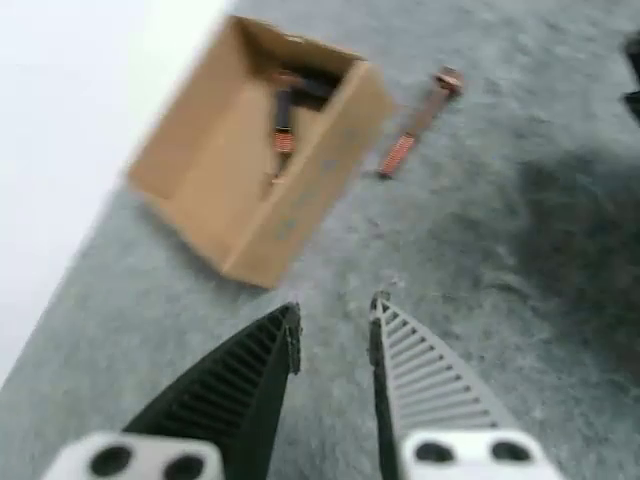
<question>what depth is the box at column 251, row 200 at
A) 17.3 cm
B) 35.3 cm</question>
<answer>B</answer>
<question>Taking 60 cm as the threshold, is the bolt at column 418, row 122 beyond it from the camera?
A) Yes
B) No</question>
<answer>B</answer>
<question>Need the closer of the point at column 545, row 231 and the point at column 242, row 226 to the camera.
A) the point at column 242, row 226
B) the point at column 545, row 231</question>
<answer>B</answer>
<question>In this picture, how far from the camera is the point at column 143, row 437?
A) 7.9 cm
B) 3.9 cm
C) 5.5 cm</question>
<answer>A</answer>
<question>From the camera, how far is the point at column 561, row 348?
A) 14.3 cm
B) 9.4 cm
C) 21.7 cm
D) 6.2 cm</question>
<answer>C</answer>
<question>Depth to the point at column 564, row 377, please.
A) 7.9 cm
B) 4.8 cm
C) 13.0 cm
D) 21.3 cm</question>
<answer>D</answer>
